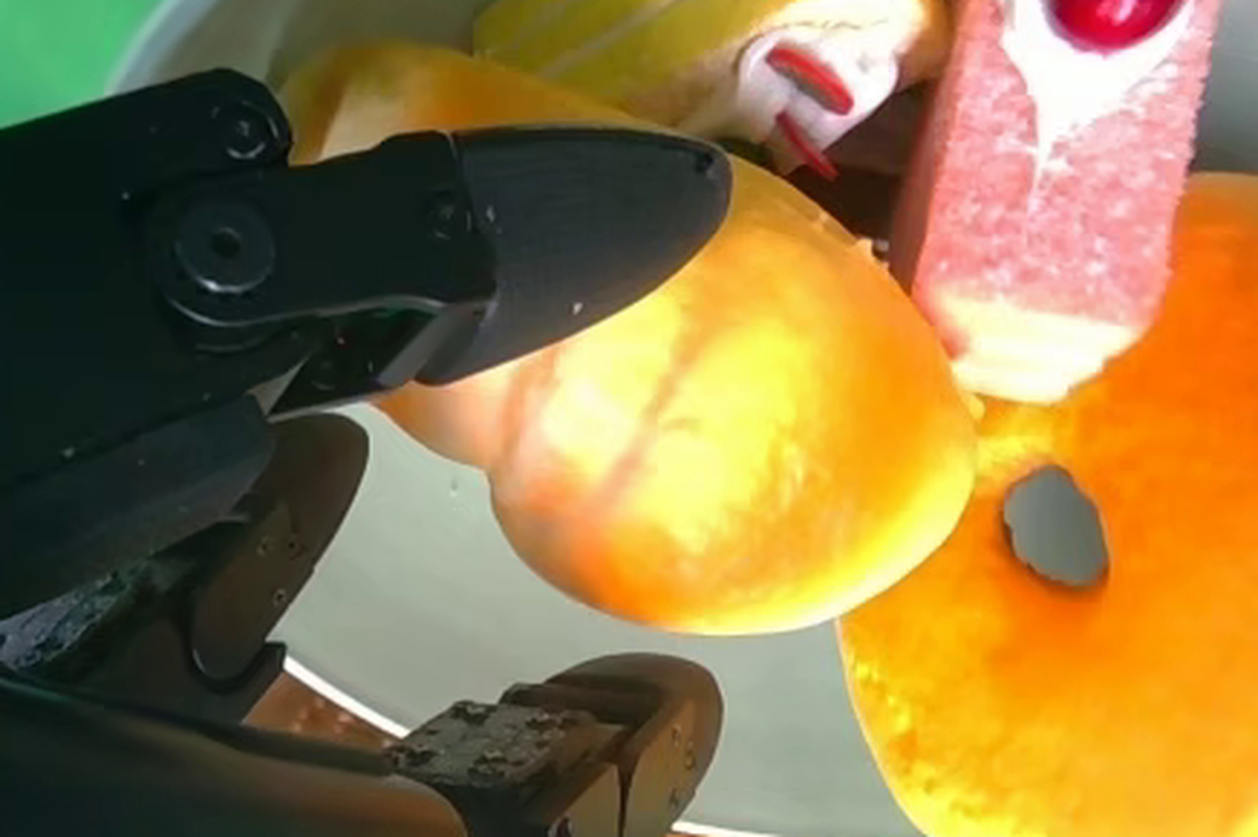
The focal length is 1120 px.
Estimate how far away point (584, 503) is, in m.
0.130
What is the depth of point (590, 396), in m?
0.122
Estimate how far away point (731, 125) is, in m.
0.154
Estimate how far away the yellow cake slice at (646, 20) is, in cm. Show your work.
True size ≈ 6.3 cm
Endpoints: (477, 20), (942, 20)
Size in the image = 942 − 477 = 465 px
Distance = focal length × true size ÷ size in the image = 1120 × 6.3 ÷ 465 = 15.2 cm
